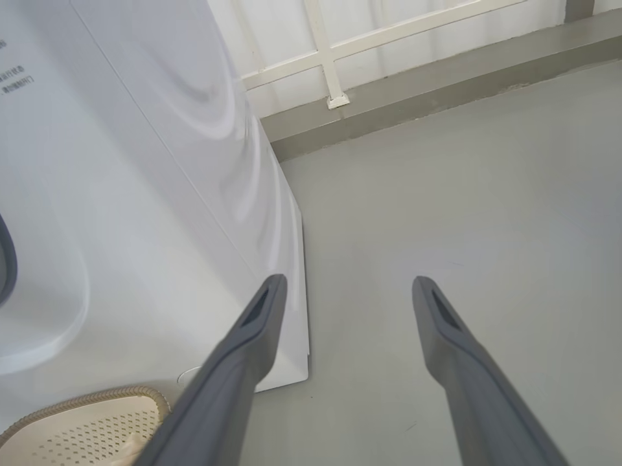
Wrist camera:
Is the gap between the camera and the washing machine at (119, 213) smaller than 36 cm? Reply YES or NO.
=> YES
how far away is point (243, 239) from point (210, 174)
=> 8.1 cm
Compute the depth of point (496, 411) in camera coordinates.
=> 5.9 cm
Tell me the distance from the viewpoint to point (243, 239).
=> 37.1 cm
